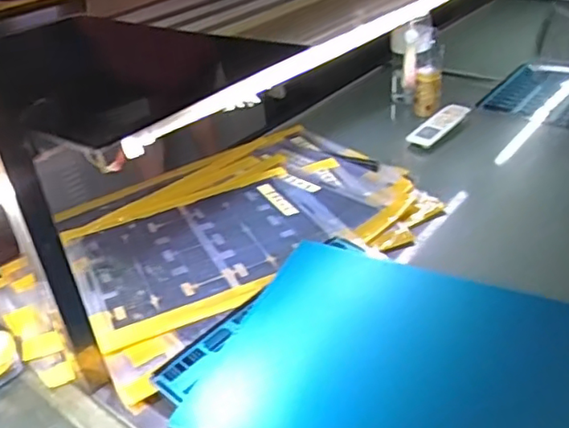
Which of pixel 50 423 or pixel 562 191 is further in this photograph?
pixel 562 191

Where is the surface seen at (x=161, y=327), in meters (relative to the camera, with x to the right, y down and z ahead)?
(-0.153, 0.140, 0.745)

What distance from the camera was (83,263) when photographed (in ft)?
2.834

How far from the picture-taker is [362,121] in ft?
4.245

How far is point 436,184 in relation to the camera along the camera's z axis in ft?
4.296

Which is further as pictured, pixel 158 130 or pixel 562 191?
pixel 562 191

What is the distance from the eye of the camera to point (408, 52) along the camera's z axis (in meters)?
1.115

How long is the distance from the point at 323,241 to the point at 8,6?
1261mm

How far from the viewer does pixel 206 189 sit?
1.005m

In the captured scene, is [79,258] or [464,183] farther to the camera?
[464,183]

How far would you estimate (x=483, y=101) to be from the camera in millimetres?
1164

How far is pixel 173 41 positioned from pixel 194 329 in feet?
1.228

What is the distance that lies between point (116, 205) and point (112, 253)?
5.56 inches

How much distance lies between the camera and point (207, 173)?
1047 millimetres

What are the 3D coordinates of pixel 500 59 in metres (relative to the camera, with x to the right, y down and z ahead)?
(0.474, -0.340, 1.317)

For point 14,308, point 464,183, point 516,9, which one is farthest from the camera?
point 516,9

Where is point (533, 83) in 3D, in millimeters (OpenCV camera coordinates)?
(494, -259, 1191)

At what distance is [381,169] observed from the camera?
1.007 meters

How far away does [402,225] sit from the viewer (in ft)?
2.867

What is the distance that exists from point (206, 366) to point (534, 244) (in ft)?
2.594

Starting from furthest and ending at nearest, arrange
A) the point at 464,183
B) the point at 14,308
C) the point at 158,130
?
the point at 464,183 → the point at 14,308 → the point at 158,130

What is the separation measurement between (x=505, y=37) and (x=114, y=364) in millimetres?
1141

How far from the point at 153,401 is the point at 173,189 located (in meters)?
0.426
